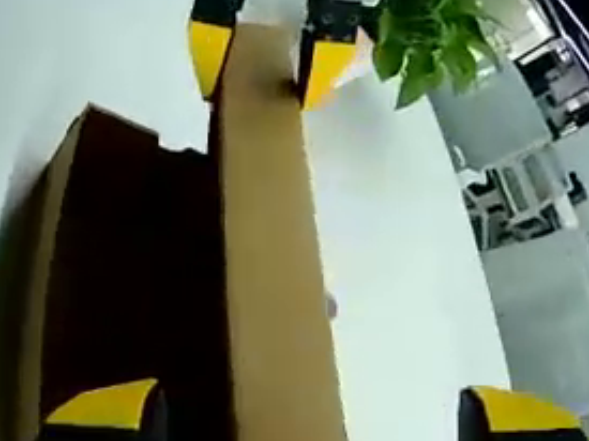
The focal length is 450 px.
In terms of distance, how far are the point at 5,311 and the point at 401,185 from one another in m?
0.71

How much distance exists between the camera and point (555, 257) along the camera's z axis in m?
0.97

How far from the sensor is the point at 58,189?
0.27m

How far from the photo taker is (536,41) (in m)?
4.65

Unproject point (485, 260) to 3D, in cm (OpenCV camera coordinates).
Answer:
(47.6, 10.4, 105.7)

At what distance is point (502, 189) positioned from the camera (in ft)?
9.87

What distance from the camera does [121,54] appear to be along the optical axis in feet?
1.49

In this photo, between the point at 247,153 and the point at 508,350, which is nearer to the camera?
the point at 247,153

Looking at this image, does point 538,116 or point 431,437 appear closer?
point 431,437

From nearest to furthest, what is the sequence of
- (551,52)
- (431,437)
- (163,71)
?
(163,71), (431,437), (551,52)

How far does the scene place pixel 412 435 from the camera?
544 millimetres

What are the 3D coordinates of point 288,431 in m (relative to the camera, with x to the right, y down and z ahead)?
(-0.002, 0.072, 0.142)

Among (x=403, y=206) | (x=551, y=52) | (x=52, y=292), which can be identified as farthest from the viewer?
(x=551, y=52)

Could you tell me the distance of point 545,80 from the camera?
182.85 inches

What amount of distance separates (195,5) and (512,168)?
3.29 m

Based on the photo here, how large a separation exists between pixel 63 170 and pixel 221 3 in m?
0.17

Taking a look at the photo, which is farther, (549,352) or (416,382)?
(549,352)

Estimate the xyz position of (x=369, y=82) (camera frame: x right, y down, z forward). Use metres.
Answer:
(0.166, -0.303, 0.952)

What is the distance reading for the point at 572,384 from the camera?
2.723ft

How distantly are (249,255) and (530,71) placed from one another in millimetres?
5728

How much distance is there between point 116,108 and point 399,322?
0.47m

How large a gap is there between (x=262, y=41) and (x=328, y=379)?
18.6 cm

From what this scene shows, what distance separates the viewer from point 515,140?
165.1cm
